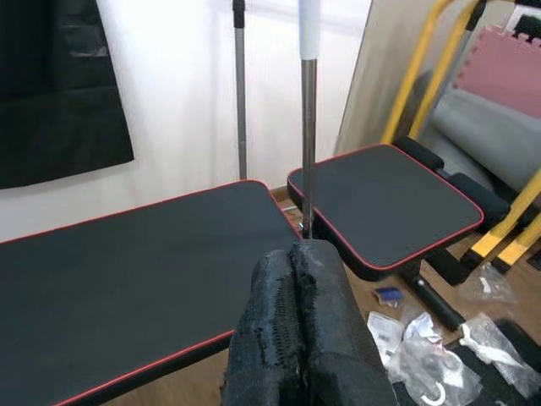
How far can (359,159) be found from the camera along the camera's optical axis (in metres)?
0.761

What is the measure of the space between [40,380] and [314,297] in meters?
0.454

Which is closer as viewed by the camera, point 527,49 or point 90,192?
point 90,192

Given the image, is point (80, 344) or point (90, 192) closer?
point (80, 344)

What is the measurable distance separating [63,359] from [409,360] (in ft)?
2.594

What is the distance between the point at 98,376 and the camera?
0.391 metres

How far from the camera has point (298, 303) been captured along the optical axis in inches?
2.94

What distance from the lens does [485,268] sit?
1.112 meters

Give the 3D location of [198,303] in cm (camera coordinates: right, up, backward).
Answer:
(-10.4, -13.6, -46.4)

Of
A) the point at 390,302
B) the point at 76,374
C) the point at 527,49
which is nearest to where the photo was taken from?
the point at 76,374

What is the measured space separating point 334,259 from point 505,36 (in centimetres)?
155.2

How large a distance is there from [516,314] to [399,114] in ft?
2.488

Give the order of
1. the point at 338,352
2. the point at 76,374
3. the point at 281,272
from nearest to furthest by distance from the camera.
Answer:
the point at 338,352 → the point at 281,272 → the point at 76,374

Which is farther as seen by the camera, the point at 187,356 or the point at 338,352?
the point at 187,356

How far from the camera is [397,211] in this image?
2.092ft

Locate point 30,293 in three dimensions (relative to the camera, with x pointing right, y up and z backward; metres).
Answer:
(-0.331, -0.122, -0.460)

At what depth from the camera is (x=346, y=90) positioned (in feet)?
3.740

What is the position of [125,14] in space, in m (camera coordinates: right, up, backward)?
(-0.306, 0.385, -0.698)

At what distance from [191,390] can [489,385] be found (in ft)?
2.407

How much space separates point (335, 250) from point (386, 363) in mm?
917

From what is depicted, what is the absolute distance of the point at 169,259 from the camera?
515 mm

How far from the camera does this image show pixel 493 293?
1.042 meters

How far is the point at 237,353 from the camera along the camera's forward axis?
65mm
